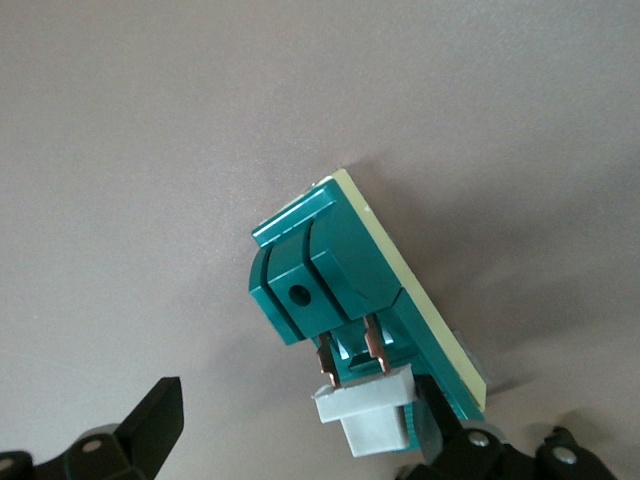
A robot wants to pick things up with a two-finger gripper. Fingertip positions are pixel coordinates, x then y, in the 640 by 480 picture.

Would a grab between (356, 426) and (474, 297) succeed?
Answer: Yes

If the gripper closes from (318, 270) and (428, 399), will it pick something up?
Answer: No

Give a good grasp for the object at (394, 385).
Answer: [[304, 347], [439, 285]]

